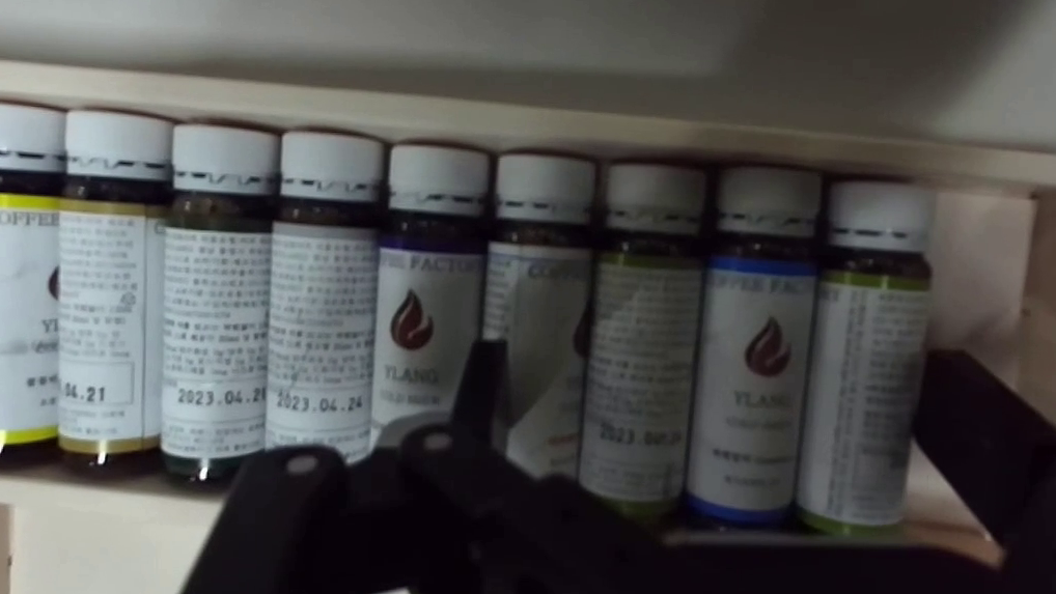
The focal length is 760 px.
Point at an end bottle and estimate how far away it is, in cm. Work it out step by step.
Pixel: (866, 388)
Endpoints: (812, 353), (923, 365)
Apparent size = sqrt((923 - 812)**2 + (365 - 353)**2) = 112 px
Actual size ~ 2.2 cm
Depth = focal length * actual size / apparent size = 760 * 2.2 / 112 = 14.9 cm
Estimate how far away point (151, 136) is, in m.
0.164
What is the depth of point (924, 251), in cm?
15.5
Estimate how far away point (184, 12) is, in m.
0.182
